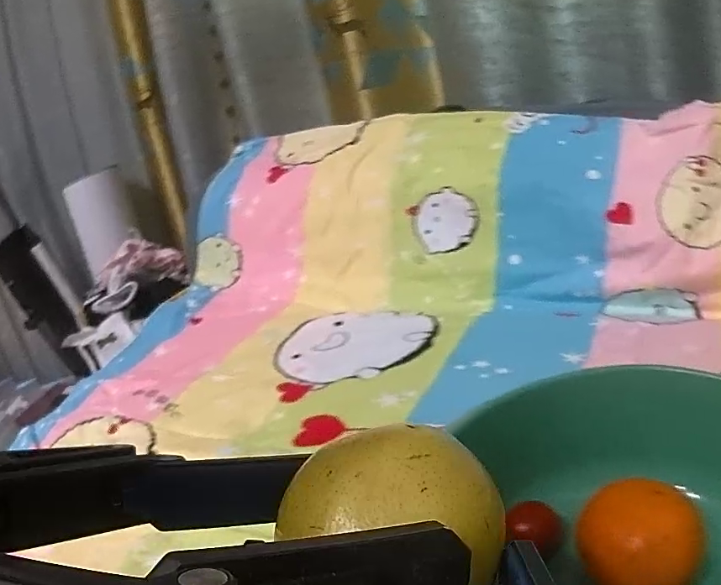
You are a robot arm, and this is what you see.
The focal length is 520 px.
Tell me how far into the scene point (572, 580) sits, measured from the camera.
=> around 212mm
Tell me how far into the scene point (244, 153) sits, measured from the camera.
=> around 763mm
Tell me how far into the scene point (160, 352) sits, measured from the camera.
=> around 604mm
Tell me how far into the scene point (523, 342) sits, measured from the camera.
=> around 451mm
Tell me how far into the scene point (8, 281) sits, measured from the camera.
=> around 1225mm
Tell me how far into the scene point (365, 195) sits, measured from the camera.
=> around 619mm
